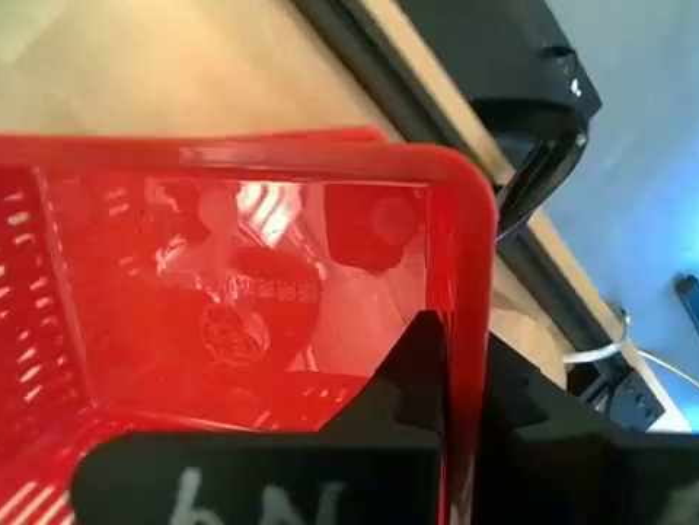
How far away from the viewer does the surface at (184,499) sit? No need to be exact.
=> Roughly 0.04 m.
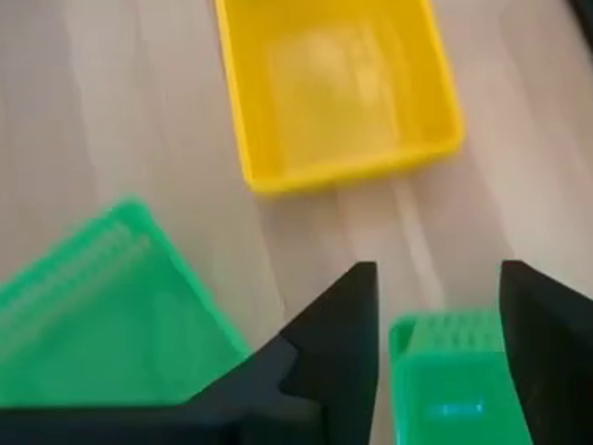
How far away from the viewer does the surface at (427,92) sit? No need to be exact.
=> Roughly 0.29 m.
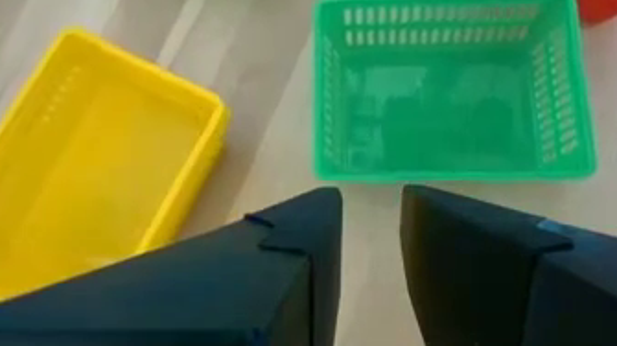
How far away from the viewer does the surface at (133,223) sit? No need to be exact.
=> Roughly 0.37 m.
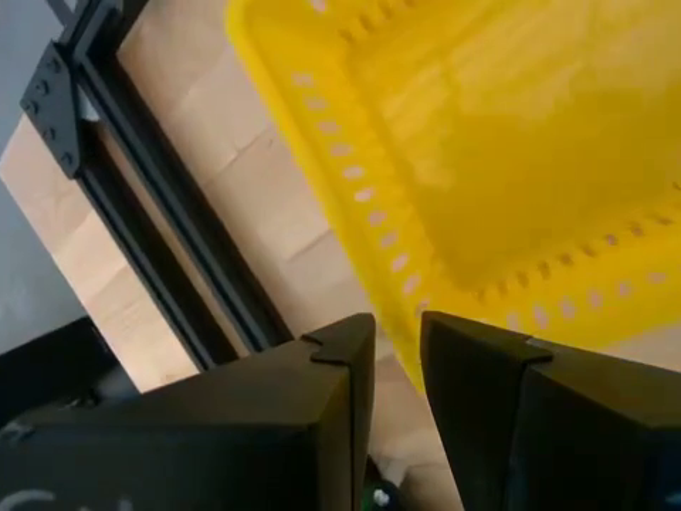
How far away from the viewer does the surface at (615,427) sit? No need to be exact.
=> Roughly 0.04 m.
